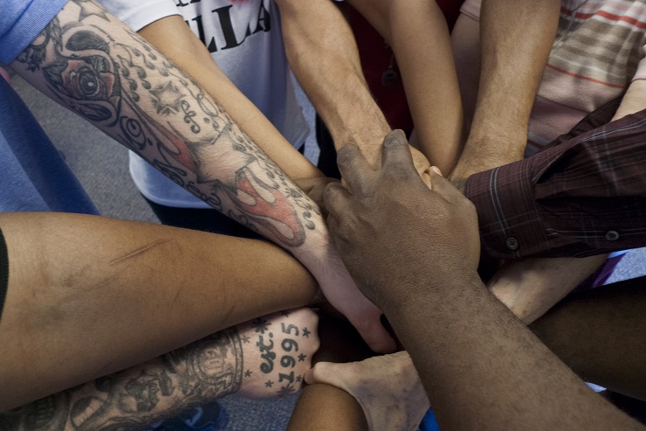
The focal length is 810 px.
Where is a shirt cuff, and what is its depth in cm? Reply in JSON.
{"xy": [507, 211], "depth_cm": 83.5}
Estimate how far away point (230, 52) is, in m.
1.13
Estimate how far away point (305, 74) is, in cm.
105.0
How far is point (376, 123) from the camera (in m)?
0.98
